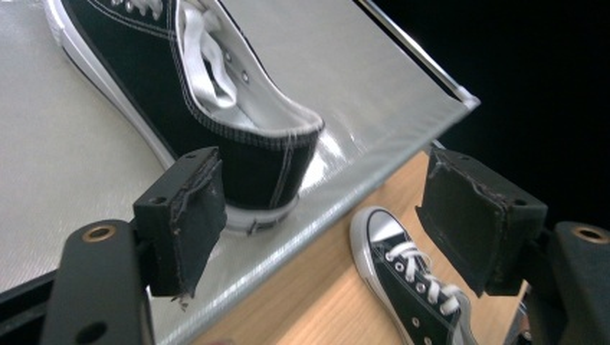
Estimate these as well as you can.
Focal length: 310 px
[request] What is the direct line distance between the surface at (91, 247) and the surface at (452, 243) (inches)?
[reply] 3.7 inches
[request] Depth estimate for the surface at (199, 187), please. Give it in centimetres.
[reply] 8.4 centimetres
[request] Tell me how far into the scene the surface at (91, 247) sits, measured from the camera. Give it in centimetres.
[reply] 6.5 centimetres
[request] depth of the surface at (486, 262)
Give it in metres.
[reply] 0.079 metres
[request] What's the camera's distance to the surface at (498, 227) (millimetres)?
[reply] 74 millimetres
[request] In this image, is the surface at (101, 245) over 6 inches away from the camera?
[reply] no
